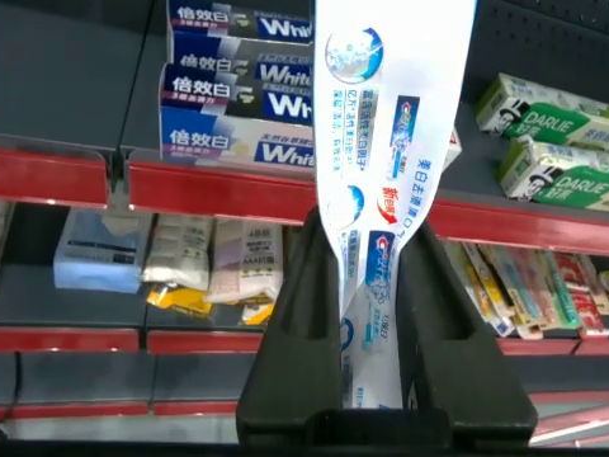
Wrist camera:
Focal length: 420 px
Tell me how far into the scene the surface at <14, 397> sits, measured from the camera.
Answer: 35.9 in
Tell me how far into the scene the surface at <476, 84> sits, measured from the camera.
Answer: 19.9 in
Tell me how far into the scene the surface at <542, 320> sits, measured from the camera.
Answer: 33.1 in
Tell me how far into the scene the surface at <83, 175> sits, measured from the camera.
Answer: 12.4 in
